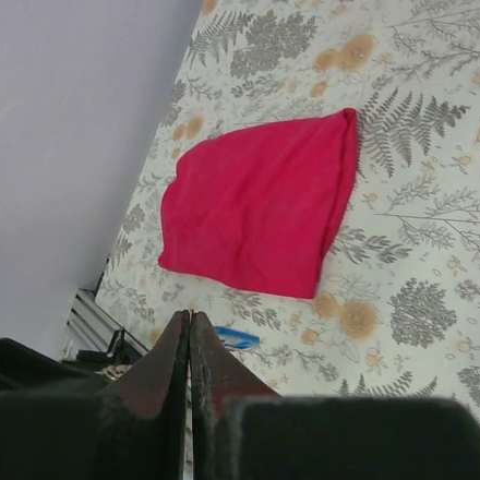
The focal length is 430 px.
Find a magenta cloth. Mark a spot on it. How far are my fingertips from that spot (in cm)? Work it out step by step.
Where the fingertips would meet: at (191, 320), depth ~ 14.9 cm
Magenta cloth: at (253, 204), depth ~ 54.6 cm
Forward = object depth - fingertip depth = 54.6 - 14.9 = 39.7 cm
Right of the fingertips ~ 7.7 cm
Down from the fingertips ~ -9.8 cm
Total distance = sqrt(forward**2 + right**2 + down**2) = sqrt(39.7**2 + 7.7**2 + (-9.8)**2) = 41.6 cm
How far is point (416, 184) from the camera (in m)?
0.413
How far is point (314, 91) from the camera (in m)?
0.531
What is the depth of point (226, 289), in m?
0.571
